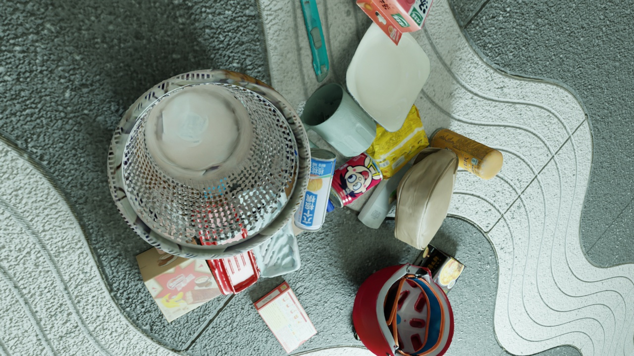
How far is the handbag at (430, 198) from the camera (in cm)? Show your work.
Endpoints: (437, 147), (410, 245)
True span ≈ 19.9 cm
Apparent span = sqrt((437 - 410)^2 + (245 - 147)^2) = 102 px
Focal length ≈ 450 px
Distance = focal length * true span / apparent span = 450 * 19.9 / 102 = 87.8 cm
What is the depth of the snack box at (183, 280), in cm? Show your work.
Endpoints: (152, 248), (187, 313)
True span ≈ 11.8 cm
Apparent span = sqrt((187 - 152)^2 + (313 - 248)^2) = 74 px
Distance = focal length * true span / apparent span = 450 * 11.8 / 74 = 71.8 cm
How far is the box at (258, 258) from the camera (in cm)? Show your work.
Endpoints: (215, 281), (297, 244)
True span ≈ 15.4 cm
Apparent span = sqrt((297 - 215)^2 + (281 - 244)^2) = 90 px
Distance = focal length * true span / apparent span = 450 * 15.4 / 90 = 77.0 cm
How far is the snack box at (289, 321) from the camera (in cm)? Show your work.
Endpoints: (269, 292), (304, 342)
True span ≈ 12.3 cm
Apparent span = sqrt((304 - 269)^2 + (342 - 292)^2) = 61 px
Distance = focal length * true span / apparent span = 450 * 12.3 / 61 = 90.7 cm
